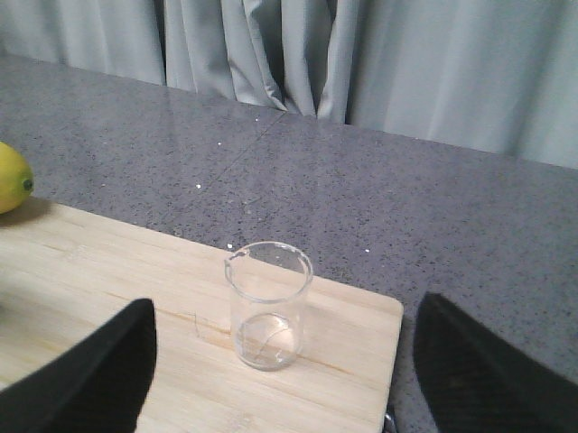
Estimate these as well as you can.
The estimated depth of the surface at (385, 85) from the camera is 59.1cm.
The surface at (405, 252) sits 38.6cm from the camera.
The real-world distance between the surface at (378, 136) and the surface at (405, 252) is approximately 23.3cm.
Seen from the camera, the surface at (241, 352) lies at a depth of 25.9cm.
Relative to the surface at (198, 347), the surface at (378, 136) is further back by 30.9cm.
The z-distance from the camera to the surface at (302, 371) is 26.0cm.
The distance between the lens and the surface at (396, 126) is 60.7cm.
